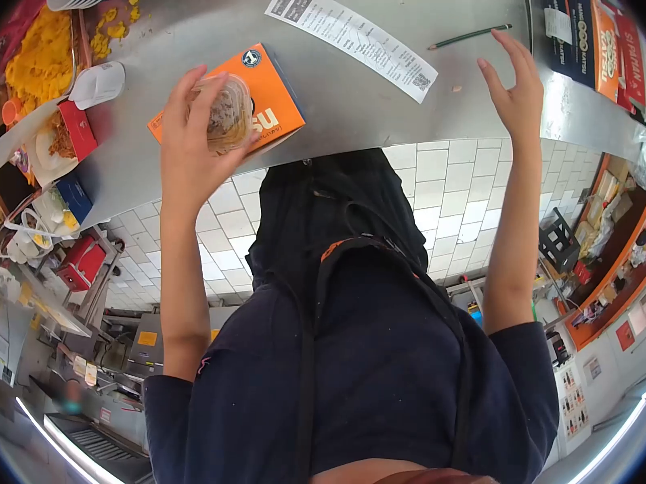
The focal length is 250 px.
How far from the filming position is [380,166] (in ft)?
1.705

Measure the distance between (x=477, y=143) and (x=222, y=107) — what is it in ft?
4.855

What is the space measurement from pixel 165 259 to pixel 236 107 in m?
0.192

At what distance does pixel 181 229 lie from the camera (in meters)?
0.239

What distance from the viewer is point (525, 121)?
0.186 m

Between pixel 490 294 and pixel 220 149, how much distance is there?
380 millimetres

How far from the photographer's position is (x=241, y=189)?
133.9cm

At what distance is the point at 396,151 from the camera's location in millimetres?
1244

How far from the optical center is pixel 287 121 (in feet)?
0.828

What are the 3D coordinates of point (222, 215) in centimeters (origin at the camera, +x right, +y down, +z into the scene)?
(-62.2, -16.0, 145.4)

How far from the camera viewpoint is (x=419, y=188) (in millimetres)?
1389

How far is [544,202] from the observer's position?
61.38 inches

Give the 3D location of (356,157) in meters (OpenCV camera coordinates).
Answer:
(0.073, -0.185, 0.522)

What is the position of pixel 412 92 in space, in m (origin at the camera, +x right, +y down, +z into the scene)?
(0.123, -0.204, 0.280)

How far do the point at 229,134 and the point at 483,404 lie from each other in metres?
0.339

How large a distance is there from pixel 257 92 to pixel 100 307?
8.297 ft

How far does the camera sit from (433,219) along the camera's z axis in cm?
155.2
